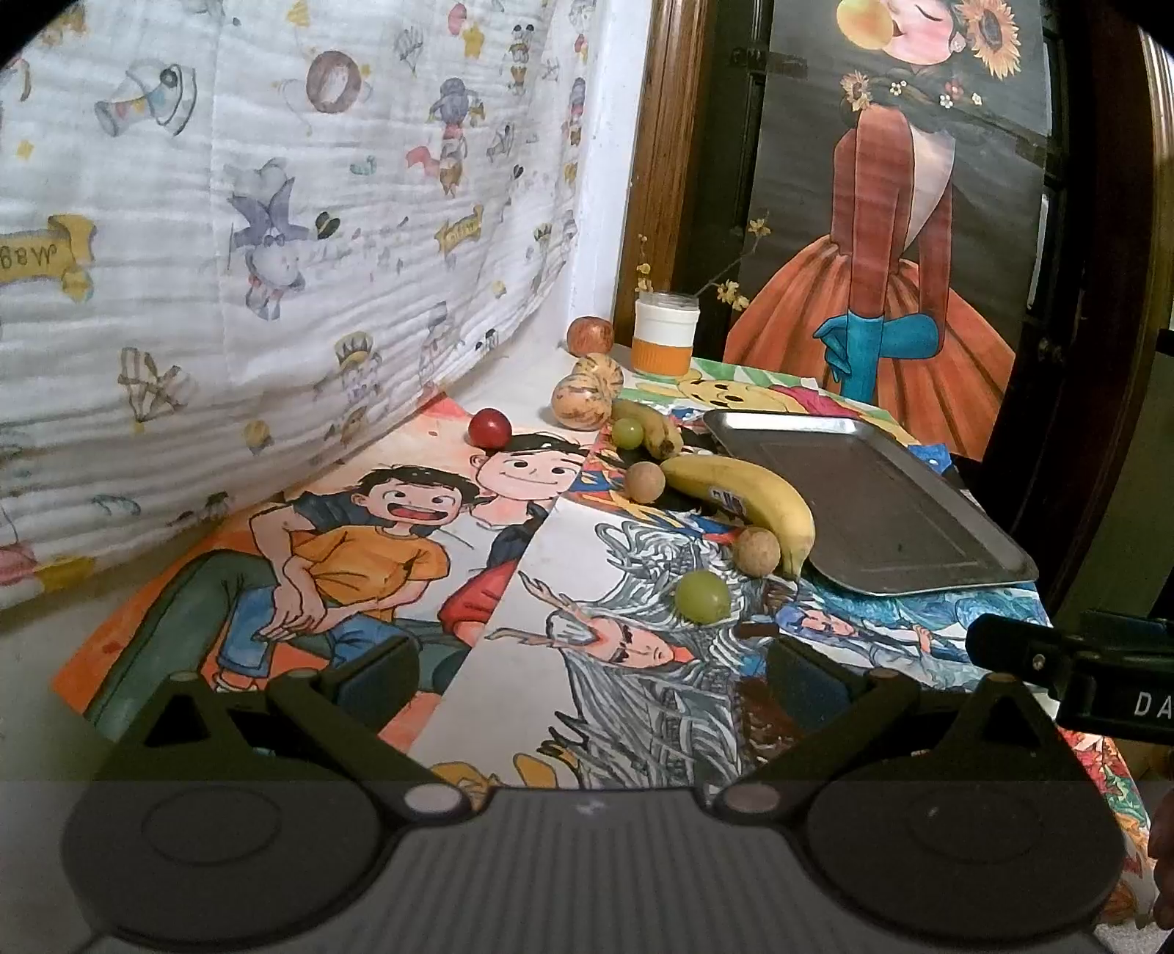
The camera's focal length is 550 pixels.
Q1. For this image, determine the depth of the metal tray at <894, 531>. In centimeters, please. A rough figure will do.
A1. around 36 centimeters

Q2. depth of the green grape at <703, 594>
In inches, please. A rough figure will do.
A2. around 10 inches

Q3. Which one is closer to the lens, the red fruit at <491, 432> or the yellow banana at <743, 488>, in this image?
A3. the yellow banana

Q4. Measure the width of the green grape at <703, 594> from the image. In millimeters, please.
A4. around 26 millimeters

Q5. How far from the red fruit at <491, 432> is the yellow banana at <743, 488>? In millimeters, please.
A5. around 189 millimeters

